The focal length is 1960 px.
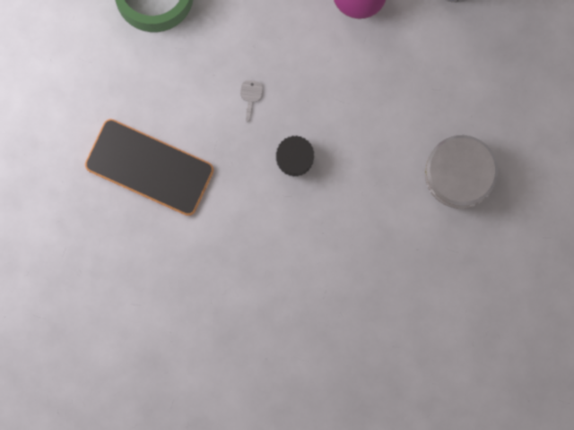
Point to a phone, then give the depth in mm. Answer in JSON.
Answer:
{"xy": [149, 167], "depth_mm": 2337}

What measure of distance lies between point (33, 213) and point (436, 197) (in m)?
0.481

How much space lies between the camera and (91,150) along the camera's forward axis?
92.11 inches

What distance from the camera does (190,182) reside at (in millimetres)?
2335

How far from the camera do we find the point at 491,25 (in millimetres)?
2370

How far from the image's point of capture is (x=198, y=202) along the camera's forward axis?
2334 mm

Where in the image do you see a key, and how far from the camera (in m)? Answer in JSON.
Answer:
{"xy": [250, 94], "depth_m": 2.354}

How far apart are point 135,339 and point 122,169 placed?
0.665 feet

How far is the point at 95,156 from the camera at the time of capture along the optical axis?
2.338m

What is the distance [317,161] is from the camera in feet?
7.703

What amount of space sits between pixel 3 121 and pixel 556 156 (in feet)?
2.185

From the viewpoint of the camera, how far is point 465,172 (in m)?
2.312

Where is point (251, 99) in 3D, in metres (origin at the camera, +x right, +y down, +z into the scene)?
(-0.043, -0.139, 2.353)

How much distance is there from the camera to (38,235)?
233.4 centimetres

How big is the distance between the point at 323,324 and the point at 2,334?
0.381 m

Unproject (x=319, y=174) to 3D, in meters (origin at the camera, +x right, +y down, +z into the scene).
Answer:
(0.039, -0.049, 2.346)
